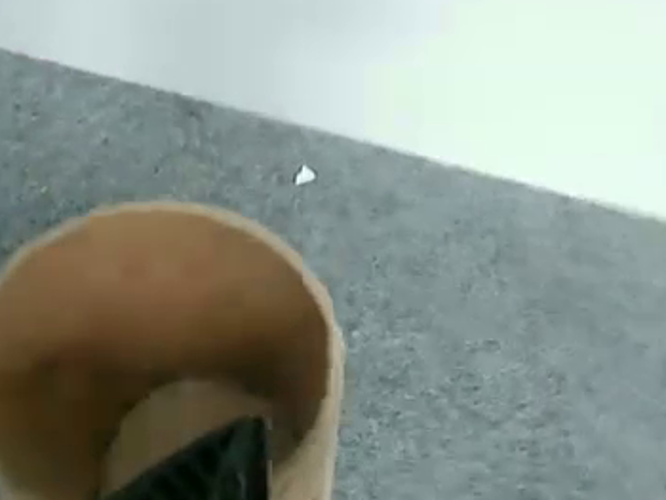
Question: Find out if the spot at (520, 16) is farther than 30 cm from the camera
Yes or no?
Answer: Yes

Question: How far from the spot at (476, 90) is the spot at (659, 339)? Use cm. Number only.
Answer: 14.5

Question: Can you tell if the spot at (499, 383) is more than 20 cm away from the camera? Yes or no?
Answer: Yes

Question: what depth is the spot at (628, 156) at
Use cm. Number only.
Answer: 41.7

